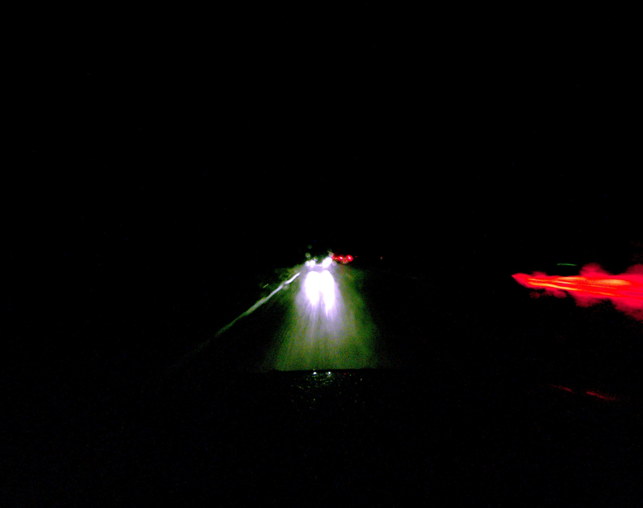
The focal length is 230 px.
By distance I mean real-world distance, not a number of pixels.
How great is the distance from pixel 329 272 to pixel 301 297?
476 inches

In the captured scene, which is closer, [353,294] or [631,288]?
[631,288]

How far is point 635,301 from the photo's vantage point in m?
2.35

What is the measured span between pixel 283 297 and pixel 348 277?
7.12 meters

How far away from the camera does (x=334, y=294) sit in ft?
31.1

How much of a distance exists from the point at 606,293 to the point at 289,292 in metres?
9.28

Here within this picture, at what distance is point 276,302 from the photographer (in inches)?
327

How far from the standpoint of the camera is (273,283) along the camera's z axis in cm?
1221

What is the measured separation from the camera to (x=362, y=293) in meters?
9.29

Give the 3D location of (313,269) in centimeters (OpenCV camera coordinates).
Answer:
(-99, 143, 2473)

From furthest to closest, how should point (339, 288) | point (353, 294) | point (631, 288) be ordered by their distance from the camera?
1. point (339, 288)
2. point (353, 294)
3. point (631, 288)

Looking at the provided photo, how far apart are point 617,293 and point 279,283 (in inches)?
456

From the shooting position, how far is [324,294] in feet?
31.4

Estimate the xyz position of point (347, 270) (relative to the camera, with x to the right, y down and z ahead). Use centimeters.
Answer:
(247, 139, 2221)

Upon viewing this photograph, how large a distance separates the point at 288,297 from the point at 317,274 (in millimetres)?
9706

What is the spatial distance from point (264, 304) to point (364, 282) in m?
6.57

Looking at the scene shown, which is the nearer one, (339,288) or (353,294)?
(353,294)

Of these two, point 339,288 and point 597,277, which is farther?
point 339,288

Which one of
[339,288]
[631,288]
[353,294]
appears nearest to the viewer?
[631,288]

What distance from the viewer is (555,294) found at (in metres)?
3.04

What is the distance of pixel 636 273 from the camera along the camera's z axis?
2.36 m

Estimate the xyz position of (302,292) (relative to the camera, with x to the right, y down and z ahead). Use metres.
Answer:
(-0.92, 1.65, 10.40)

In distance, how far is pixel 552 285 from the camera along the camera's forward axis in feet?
10.7
